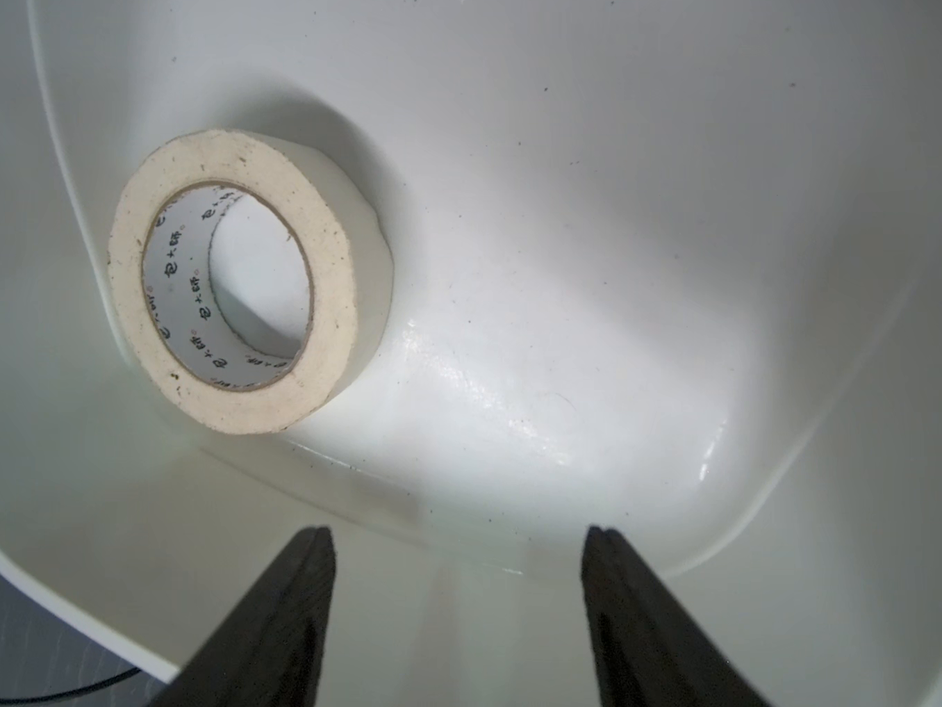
Does the TCP fall short of the cream art tape roll seen at (244,389) after 10 centimeters along its heading? Write 1 for yes and 0 for no.
0

Is the cream art tape roll seen at (244,389) found on the right side of the jaws from the camera's view? Write 1 for yes and 0 for no.
0

